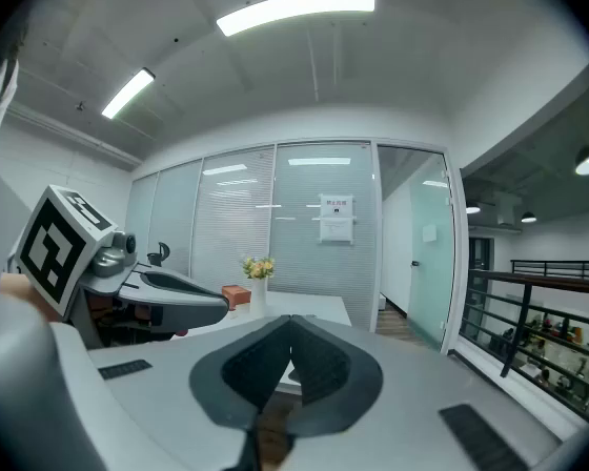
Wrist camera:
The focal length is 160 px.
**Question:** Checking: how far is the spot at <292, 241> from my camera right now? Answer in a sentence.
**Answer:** The spot at <292, 241> lies at roughly 5.2 ft from the camera.

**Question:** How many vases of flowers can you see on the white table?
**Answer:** Just one.

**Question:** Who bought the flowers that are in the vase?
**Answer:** I can't tell from the photo who bought the flowers.

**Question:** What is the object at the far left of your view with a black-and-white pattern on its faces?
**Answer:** It is a white cube with black square marker patterns on it.

